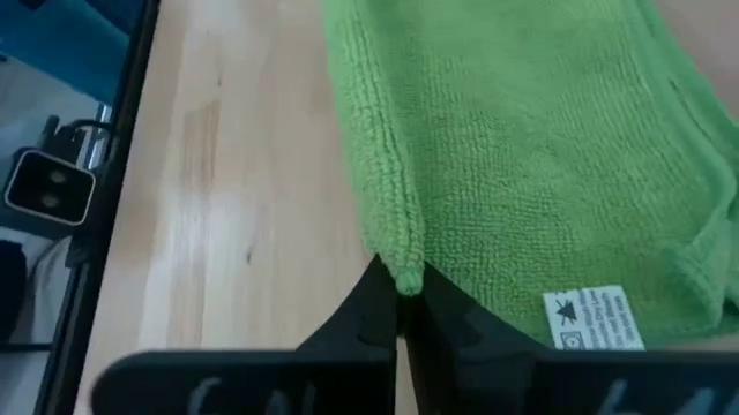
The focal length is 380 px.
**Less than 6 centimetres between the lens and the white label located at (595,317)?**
No.

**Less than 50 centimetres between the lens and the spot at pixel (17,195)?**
Yes.

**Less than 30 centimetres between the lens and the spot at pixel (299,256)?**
Yes.

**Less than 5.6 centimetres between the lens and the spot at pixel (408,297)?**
No.

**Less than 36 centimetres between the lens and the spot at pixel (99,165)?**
Yes.

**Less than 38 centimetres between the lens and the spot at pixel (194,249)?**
Yes.

